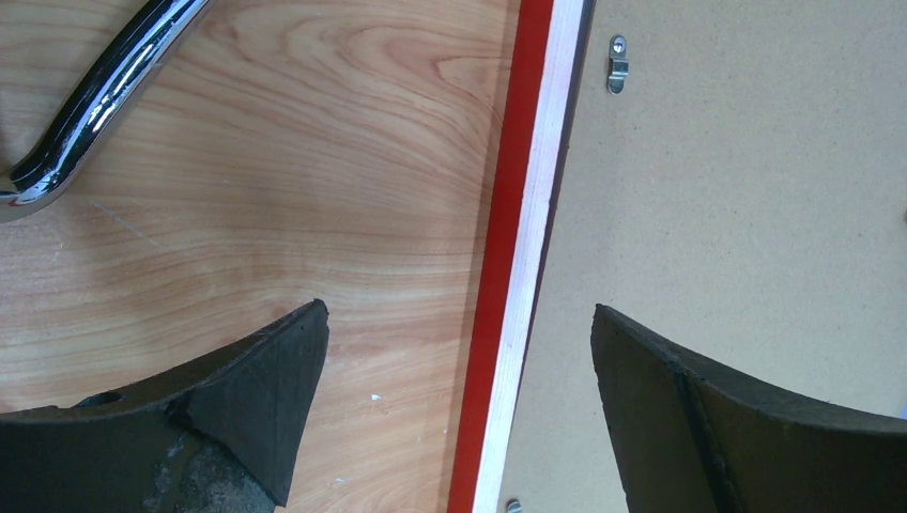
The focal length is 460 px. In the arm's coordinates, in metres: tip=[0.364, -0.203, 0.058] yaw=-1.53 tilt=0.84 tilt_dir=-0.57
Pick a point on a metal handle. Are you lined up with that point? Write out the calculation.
Metal handle: pixel (131, 61)
Spot straight below the gripper: (392, 278)
Error right in the picture ≈ -0.079 m
Error up in the picture ≈ 0.073 m
Picture right, in the arm's axes = (cos(yaw), sin(yaw)) = (cos(-1.53), sin(-1.53)) = (0.041, -0.999)
Picture up, in the arm's axes = (-sin(yaw), cos(yaw)) = (0.999, 0.041)
Move = error right × picture right + error up × picture up = -0.079 × (0.041, -0.999) + 0.073 × (0.999, 0.041) = (0.070, 0.082) m
New position = tip + move = (0.364, -0.203) + (0.070, 0.082) = (0.434, -0.121) m
Distance to move = √(0.070² + 0.082²) = 0.108 m
Lined up (within 0.02 m)? 0.108 ≥ 0.02, so no
